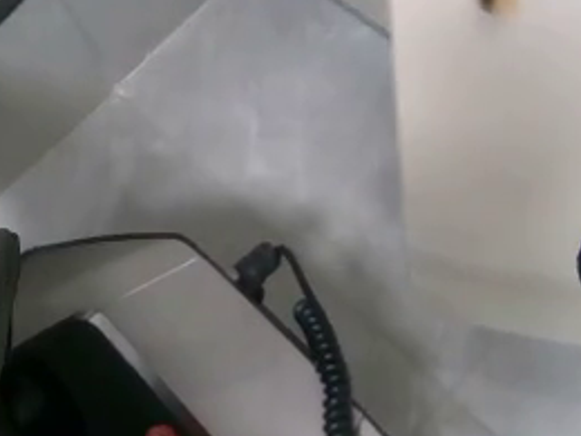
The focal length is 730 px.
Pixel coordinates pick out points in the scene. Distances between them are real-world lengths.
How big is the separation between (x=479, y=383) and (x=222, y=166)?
391mm

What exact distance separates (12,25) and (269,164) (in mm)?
326

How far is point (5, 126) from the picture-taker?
88.0cm

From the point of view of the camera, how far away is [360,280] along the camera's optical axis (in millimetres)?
802

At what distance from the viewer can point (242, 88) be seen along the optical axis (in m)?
0.922

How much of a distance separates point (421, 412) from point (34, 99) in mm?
581

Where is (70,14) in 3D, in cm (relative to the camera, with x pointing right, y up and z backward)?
(-25.2, 23.2, -83.5)

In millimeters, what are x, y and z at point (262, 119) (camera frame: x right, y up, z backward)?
(-35, 119, -901)

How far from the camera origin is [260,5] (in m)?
0.953

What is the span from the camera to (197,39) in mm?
961

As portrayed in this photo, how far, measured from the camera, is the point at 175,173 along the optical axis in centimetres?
90.9

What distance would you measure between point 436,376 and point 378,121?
0.299m

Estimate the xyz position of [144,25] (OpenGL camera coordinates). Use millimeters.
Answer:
(-183, 239, -917)

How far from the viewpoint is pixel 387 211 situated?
0.821 m

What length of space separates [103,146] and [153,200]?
11.2cm

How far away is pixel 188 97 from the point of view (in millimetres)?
940

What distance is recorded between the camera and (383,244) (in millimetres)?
809

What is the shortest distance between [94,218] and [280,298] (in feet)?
0.897
